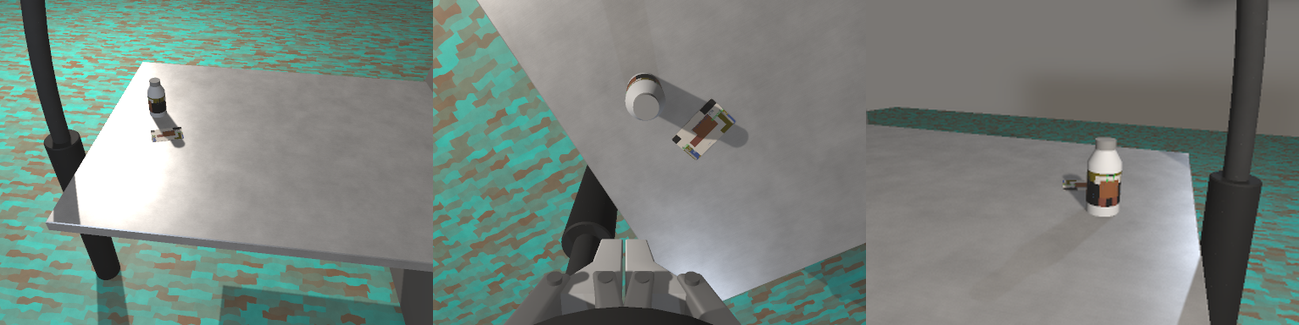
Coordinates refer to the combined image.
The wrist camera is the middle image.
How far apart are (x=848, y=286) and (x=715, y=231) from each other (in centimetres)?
122.0

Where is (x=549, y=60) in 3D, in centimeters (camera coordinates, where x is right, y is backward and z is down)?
(-14.2, -44.7, -14.5)

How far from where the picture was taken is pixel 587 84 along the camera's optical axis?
463 mm

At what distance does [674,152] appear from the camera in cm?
51.1

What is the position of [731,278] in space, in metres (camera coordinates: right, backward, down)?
(0.150, -0.616, 0.213)

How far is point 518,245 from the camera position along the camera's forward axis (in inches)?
51.66

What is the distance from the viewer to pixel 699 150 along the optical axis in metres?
0.510

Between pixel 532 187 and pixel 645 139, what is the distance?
842 millimetres

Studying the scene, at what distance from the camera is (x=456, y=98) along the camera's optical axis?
1064 millimetres

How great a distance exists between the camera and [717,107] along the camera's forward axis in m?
0.484

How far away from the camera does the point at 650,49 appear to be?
0.447m

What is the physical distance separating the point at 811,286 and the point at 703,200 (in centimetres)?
118.0

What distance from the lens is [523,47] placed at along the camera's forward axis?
43.9 cm
